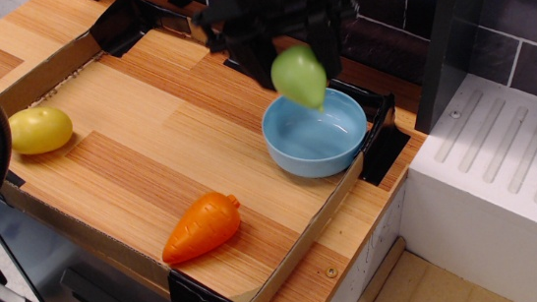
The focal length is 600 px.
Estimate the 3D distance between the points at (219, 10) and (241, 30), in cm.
1.9
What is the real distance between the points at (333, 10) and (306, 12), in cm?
1.9
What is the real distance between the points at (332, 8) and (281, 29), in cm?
3.5
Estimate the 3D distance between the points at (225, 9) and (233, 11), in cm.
0.8
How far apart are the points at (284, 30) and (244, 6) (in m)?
0.033
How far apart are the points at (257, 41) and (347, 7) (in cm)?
6.4
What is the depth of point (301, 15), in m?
0.369
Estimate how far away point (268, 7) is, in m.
0.354
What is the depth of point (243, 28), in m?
0.383
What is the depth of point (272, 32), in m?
0.377
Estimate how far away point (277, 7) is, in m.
0.353
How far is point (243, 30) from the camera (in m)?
0.380
